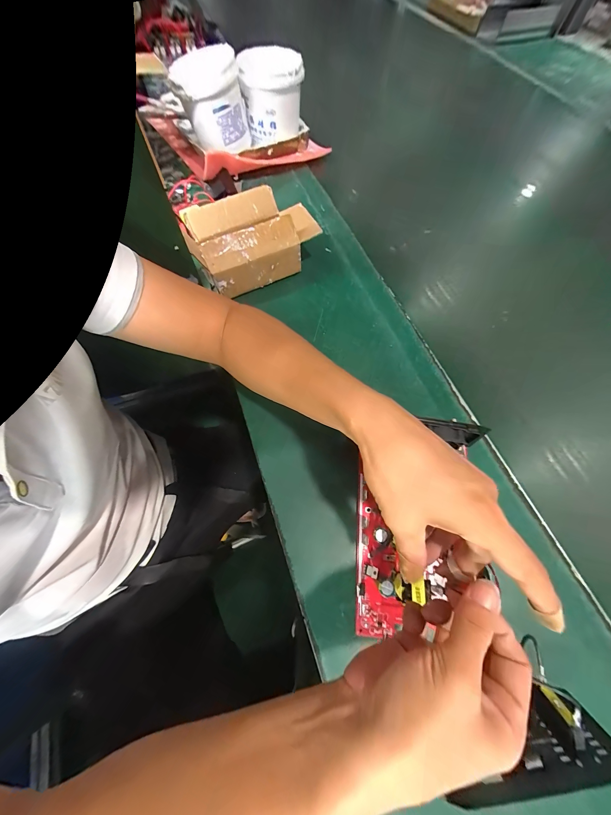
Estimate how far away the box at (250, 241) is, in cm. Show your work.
Edges: (195, 259), (310, 214)
Actual size ≈ 20.2 cm
Size in pixels = √((310 − 195)² + (259 − 214)²) = 123 px
Focal length ≈ 270 px
Depth = focal length × actual size / size in pixels = 270 × 20.2 / 123 = 44.3 cm
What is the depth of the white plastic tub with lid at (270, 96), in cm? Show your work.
Edges: (266, 45), (282, 142)
Actual size ≈ 19.5 cm
Size in pixels = √((282 − 266)² + (142 − 45)²) = 98 px
Depth = focal length × actual size / size in pixels = 270 × 19.5 / 98 = 53.7 cm
